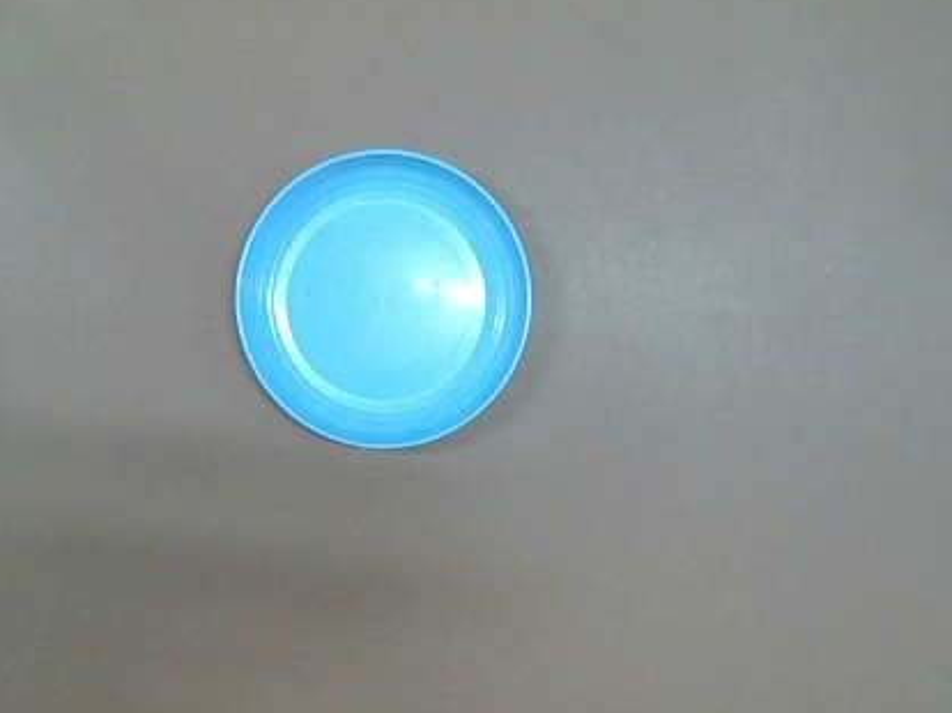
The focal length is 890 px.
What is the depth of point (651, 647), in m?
0.626
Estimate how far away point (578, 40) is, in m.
0.598
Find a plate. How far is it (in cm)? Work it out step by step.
Location: (385, 300)
Endpoints: (384, 150), (384, 449)
Size in pixels = 449 - 150 = 299 px
Actual size ≈ 19.9 cm
Depth = focal length * actual size / size in pixels = 890 * 19.9 / 299 = 59.2 cm
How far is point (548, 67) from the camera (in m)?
0.600
